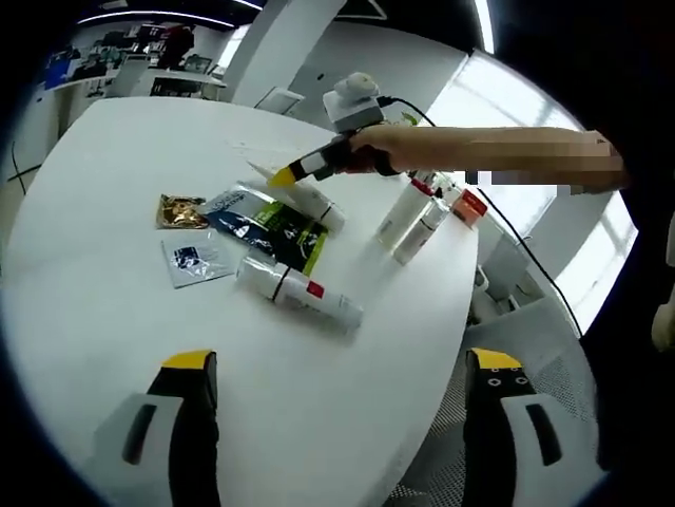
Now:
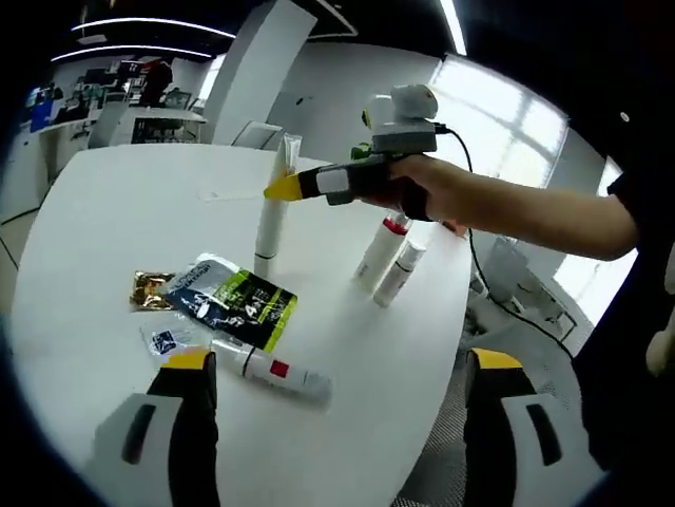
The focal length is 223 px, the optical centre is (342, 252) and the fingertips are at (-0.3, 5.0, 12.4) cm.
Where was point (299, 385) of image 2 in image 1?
[334, 307]
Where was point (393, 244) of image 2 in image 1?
[419, 203]
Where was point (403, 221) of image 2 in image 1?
[428, 182]
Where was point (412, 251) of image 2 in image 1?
[438, 211]
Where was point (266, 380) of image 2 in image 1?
[299, 301]
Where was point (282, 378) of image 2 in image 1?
[318, 299]
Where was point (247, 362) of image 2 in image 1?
[281, 283]
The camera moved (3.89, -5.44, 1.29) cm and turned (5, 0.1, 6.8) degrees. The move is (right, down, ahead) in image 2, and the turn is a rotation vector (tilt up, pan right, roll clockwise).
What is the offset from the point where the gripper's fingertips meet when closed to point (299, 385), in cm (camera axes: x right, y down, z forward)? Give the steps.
Same point in image 1: (334, 307)
Lens distortion: too large to triangulate
Estimated depth ≈ 17.8 cm
Right of the camera ≈ -4.0 cm
Down from the camera ≈ 12.2 cm
From the fingertips = (right, down, depth) - fingertips = (-4.0, 12.2, 17.8) - (-0.3, 5.0, 12.4) = (-3.7, 7.2, 5.4) cm
Between the fingers? no
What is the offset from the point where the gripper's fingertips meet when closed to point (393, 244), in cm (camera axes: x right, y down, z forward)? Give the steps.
Same point in image 1: (419, 203)
Lens distortion: too large to triangulate
Estimated depth ≈ 35.4 cm
Right of the camera ≈ 8.3 cm
Down from the camera ≈ -1.3 cm
From the fingertips = (right, down, depth) - fingertips = (8.3, -1.3, 35.4) - (-0.3, 5.0, 12.4) = (8.6, -6.3, 23.0) cm
Between the fingers? no
